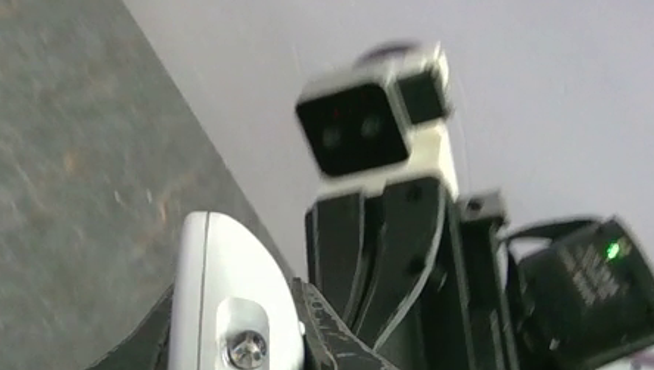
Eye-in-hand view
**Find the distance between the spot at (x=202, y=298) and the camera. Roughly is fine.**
About 9 cm.

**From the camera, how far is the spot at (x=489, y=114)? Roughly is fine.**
That's 77 cm.

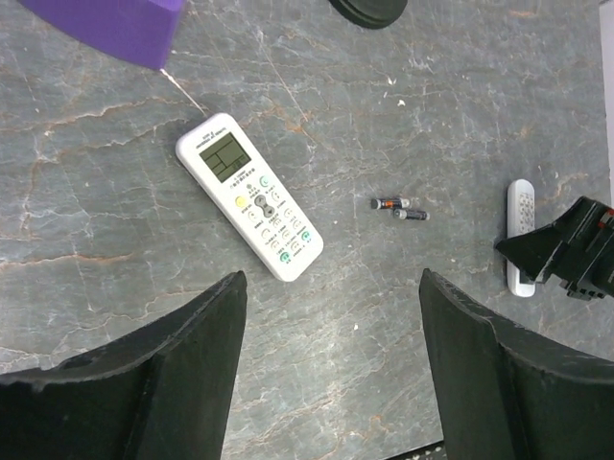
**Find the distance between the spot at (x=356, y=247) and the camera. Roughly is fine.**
About 38 cm.

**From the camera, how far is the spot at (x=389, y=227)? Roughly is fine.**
That's 40 cm.

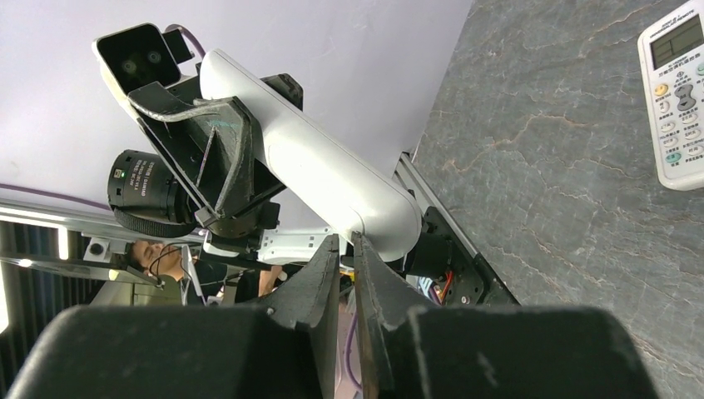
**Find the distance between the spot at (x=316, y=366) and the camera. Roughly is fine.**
About 7 cm.

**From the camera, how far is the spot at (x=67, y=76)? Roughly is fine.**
That's 61 cm.

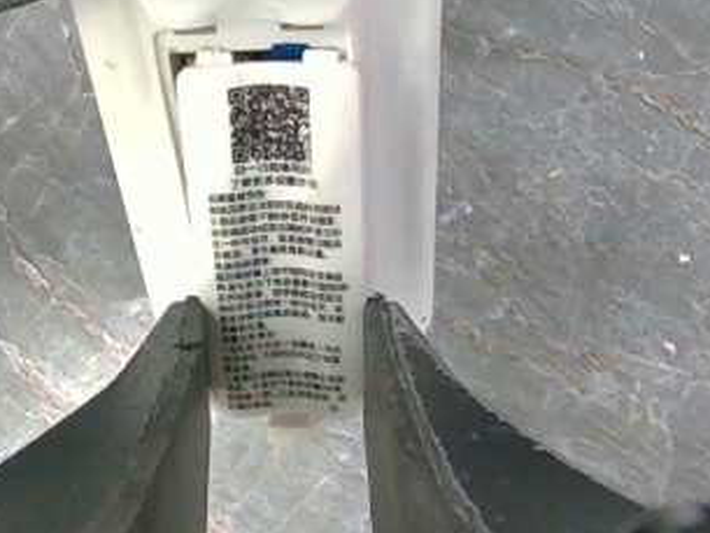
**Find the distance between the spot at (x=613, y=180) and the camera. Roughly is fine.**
About 30 cm.

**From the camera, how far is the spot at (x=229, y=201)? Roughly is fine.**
That's 13 cm.

